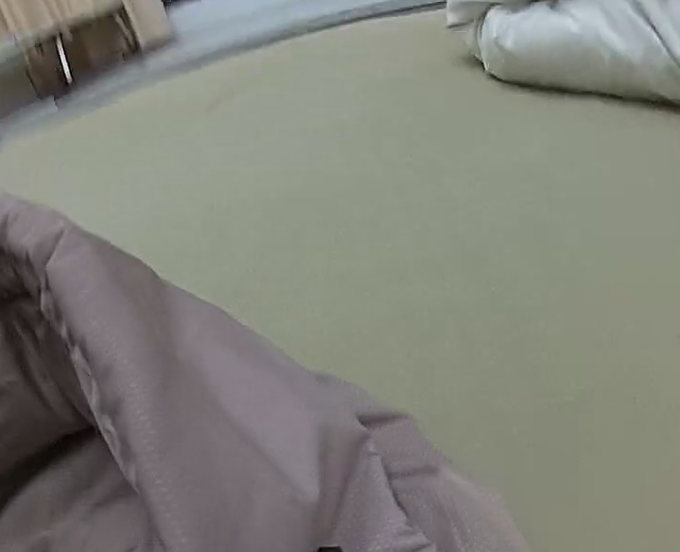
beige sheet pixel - (593,327)
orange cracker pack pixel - Not in frame
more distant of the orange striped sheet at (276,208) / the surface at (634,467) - Not in view
